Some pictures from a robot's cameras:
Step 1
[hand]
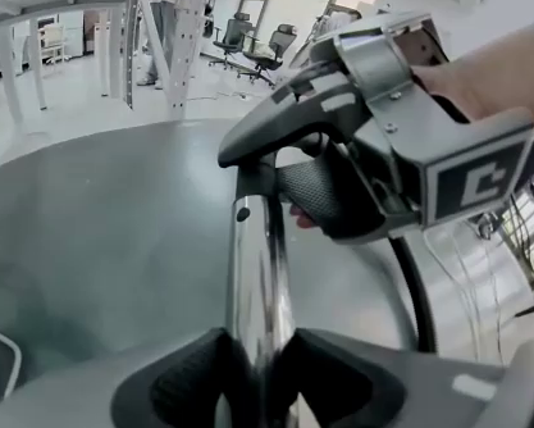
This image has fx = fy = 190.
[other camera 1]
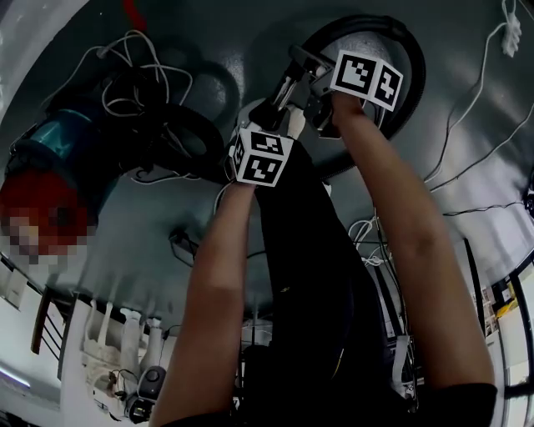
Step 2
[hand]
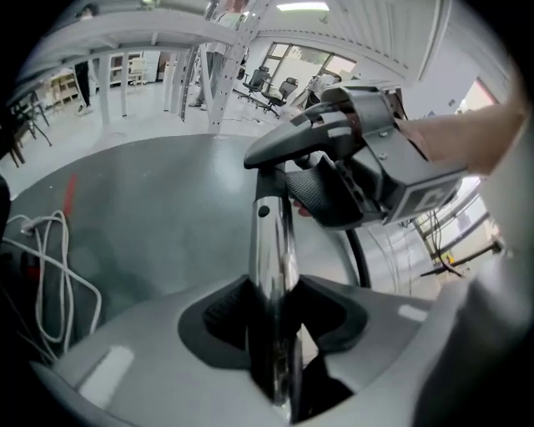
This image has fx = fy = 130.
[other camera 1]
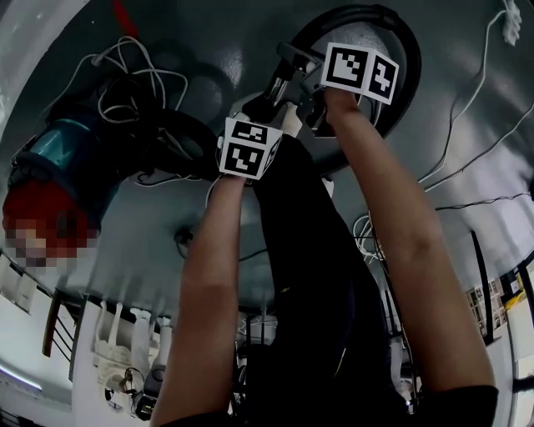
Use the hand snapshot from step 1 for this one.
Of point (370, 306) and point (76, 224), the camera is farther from point (370, 306).
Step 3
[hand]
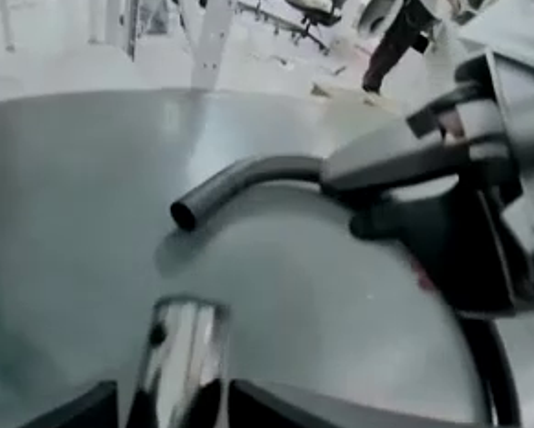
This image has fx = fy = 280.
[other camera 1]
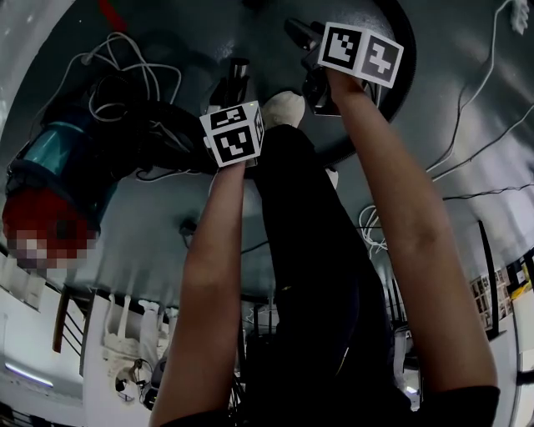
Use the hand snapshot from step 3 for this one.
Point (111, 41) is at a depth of 82.9 cm.
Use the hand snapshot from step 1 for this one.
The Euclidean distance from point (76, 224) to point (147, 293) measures 14.8 cm.
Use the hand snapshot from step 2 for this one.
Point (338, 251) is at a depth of 33.7 cm.
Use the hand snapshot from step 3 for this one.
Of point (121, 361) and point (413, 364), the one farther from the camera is point (413, 364).
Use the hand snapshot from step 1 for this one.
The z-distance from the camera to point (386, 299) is 30.1 cm.
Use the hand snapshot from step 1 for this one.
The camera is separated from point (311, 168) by 16.6 cm.
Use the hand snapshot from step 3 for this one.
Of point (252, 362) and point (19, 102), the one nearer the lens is point (252, 362).
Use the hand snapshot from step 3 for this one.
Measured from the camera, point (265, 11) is 375.8 cm away.
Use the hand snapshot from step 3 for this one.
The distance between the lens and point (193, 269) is 23.5 cm.
